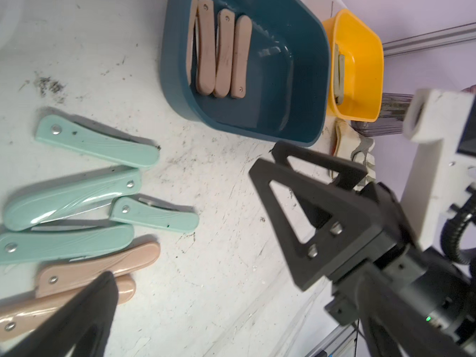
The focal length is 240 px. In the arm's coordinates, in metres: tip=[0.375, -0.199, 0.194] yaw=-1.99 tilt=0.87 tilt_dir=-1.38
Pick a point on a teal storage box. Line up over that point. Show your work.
Teal storage box: pixel (279, 111)
Spot straight below the gripper: (109, 208)
Gap right in the picture ≈ 0.243 m
Gap up in the picture ≈ 0.104 m
Picture right, in the arm's axes = (cos(yaw), sin(yaw)) = (cos(-1.99), sin(-1.99)) = (-0.407, -0.913)
Picture up, in the arm's axes = (-sin(yaw), cos(yaw)) = (0.913, -0.407)
Move = gap right · picture right + gap up · picture up = 0.243 · (-0.407, -0.913) + 0.104 · (0.913, -0.407) = (-0.004, -0.264) m
New position = tip + move = (0.375, -0.199) + (-0.004, -0.264) = (0.371, -0.463) m
Distance to move = √((-0.004)² + (-0.264)²) = 0.264 m
Lined up before the move (within 0.02 m)? 0.264 ≥ 0.02, so no
